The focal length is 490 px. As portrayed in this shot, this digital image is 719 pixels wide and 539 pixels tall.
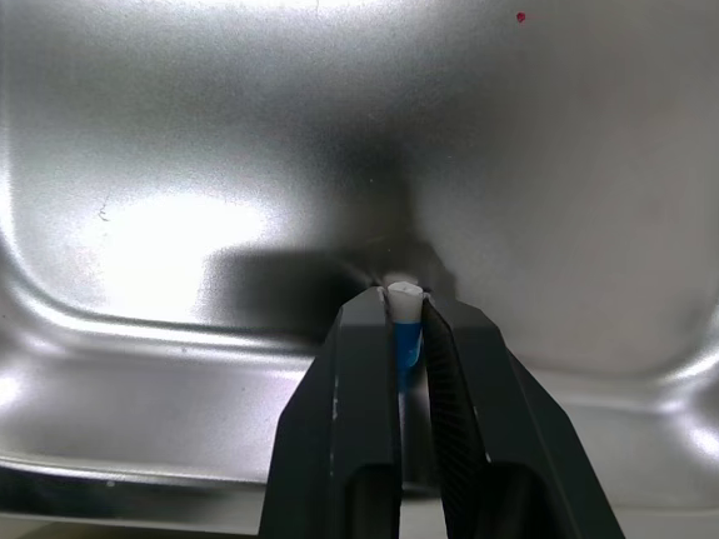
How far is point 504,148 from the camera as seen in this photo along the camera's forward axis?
0.331ft

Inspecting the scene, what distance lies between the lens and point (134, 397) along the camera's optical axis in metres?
0.096

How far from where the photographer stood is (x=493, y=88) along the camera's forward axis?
9.7 cm

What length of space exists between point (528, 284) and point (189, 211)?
0.075m

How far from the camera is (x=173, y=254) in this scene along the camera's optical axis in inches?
3.96

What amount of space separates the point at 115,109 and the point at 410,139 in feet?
0.187

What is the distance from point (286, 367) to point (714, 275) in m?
0.103

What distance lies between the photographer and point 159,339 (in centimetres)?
10.2

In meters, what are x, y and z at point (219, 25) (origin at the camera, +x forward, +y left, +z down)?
(0.089, 0.026, -0.045)

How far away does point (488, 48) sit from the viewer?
0.095 m

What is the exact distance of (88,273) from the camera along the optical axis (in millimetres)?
100

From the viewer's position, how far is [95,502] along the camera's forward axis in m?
0.085

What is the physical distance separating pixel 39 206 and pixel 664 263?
136mm

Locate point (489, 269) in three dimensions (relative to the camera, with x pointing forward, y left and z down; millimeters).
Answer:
(108, -29, 0)

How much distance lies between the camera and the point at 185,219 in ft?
0.325

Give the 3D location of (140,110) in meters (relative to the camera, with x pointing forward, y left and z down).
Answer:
(0.092, 0.042, -0.030)

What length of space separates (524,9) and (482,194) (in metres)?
0.037

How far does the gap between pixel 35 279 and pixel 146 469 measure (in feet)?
0.148
